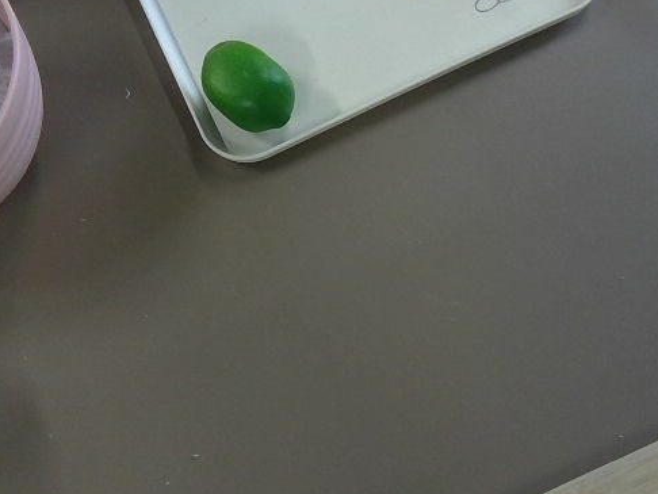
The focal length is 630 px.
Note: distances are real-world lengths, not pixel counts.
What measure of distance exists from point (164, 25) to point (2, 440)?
304 millimetres

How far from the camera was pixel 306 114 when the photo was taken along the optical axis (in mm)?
440

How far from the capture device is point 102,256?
0.423m

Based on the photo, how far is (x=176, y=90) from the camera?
457 mm

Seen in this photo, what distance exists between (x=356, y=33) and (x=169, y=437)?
0.304 m

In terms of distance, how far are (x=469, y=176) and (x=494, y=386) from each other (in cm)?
13.7

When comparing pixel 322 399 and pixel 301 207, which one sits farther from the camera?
pixel 301 207

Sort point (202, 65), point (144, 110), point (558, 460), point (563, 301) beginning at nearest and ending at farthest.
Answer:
1. point (558, 460)
2. point (563, 301)
3. point (202, 65)
4. point (144, 110)

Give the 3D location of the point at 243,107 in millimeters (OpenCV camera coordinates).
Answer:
(-56, -90, 407)

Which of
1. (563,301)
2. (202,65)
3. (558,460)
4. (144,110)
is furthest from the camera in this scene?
(144,110)

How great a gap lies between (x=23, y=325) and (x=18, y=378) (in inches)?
1.32

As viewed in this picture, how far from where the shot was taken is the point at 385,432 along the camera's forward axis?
377mm

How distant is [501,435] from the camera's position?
37.1cm

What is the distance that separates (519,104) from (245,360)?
25.3 cm

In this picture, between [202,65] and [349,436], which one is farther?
[202,65]

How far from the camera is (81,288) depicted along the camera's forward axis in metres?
0.418

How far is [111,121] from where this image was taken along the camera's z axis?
0.452m

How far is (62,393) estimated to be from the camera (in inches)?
15.71

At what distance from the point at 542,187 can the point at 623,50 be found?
0.123 m

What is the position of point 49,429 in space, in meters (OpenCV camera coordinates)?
(-0.171, 0.112, 0.393)

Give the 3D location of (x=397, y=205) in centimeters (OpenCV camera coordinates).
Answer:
(4.6, -2.8, 41.8)

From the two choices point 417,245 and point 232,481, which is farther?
point 417,245

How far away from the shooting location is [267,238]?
41.8 centimetres
